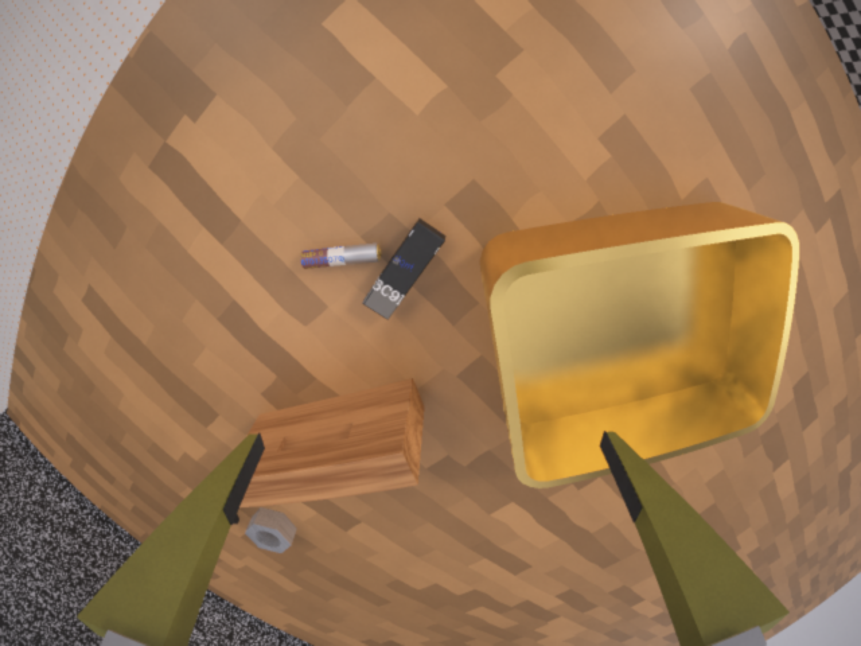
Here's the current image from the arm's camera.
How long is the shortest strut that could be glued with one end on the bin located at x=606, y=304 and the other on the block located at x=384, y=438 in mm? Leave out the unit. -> 51
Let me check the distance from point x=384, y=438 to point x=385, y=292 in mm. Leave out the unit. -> 78
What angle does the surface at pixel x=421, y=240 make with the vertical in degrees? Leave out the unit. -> 90
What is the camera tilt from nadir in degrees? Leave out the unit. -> 24
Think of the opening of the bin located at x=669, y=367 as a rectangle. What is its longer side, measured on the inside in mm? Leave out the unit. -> 161
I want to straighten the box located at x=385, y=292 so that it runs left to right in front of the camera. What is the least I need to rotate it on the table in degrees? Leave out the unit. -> 55
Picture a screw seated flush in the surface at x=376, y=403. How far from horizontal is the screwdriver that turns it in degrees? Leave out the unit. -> 0
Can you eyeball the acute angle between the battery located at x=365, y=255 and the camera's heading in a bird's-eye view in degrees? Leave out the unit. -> 80
